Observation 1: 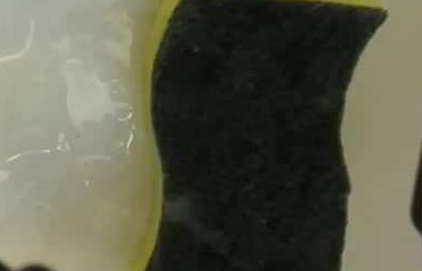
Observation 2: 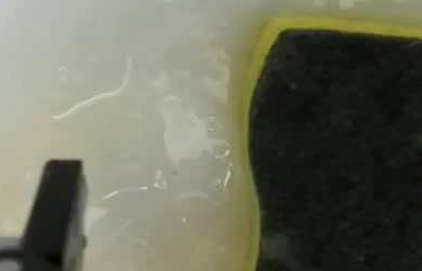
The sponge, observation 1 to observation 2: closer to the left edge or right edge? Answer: right edge
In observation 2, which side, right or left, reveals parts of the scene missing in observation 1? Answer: left
